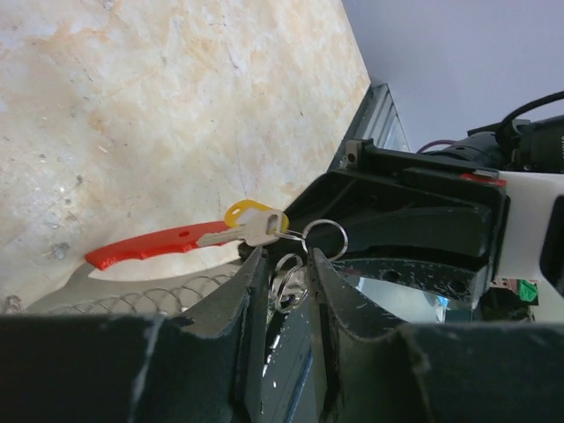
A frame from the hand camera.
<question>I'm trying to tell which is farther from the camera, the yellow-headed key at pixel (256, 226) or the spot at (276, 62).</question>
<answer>The spot at (276, 62).</answer>
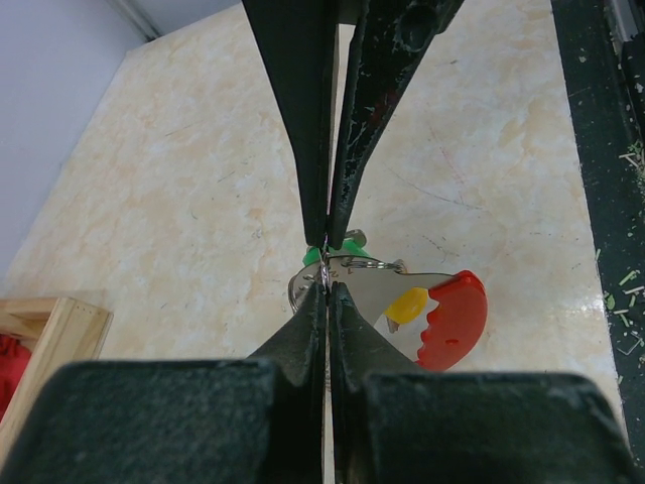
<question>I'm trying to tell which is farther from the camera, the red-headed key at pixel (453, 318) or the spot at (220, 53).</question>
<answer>The spot at (220, 53).</answer>
